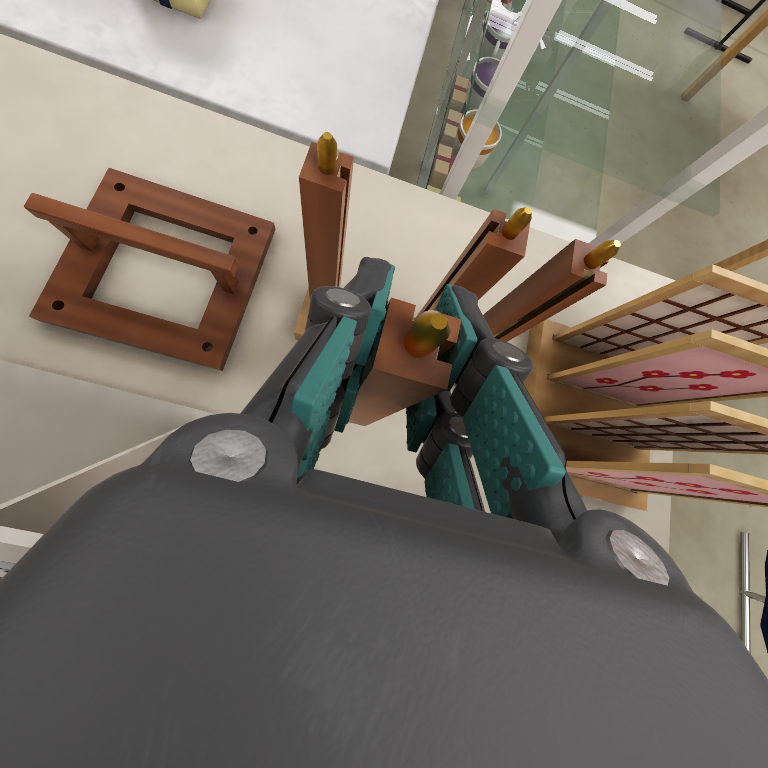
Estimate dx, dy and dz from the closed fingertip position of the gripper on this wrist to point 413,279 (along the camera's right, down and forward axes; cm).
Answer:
(3.0, -11.4, 27.3)

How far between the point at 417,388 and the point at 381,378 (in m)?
0.01

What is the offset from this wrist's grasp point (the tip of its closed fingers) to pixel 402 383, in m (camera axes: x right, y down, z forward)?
(0.000, 0.014, -0.030)

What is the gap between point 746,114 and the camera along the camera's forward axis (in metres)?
1.81

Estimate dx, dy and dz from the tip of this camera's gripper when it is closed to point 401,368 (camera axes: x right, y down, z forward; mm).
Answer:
(-1, 9, -37)

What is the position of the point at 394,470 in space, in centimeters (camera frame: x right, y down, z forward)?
(1.1, 9.4, 35.5)

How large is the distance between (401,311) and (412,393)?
0.092ft

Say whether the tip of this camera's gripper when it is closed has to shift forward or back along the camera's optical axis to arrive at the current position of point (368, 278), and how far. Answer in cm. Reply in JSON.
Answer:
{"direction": "back", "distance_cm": 2.4}

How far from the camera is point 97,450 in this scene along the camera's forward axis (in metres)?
0.31

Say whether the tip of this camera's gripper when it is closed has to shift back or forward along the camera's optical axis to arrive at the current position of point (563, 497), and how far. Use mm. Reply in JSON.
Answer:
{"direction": "back", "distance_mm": 69}

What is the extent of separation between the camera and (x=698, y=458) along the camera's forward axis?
1.34 metres

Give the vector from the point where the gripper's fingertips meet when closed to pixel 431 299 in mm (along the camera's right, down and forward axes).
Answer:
(34, -57, 145)

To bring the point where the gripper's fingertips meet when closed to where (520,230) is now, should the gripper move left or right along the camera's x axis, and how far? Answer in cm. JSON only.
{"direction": "right", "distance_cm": 6.4}

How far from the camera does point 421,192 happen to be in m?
0.43

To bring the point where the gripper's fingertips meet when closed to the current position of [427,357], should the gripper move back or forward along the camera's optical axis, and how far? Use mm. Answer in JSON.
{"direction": "back", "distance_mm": 35}

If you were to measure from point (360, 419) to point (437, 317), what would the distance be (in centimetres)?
16.1

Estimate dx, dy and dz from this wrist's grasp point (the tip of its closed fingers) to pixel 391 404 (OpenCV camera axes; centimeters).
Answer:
(-0.3, 2.2, 1.1)

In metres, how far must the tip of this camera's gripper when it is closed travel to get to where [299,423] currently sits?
0.08

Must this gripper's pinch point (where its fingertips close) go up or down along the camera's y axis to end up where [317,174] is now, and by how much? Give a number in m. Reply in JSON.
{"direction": "up", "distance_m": 0.090}

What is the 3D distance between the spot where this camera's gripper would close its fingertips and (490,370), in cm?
4.8
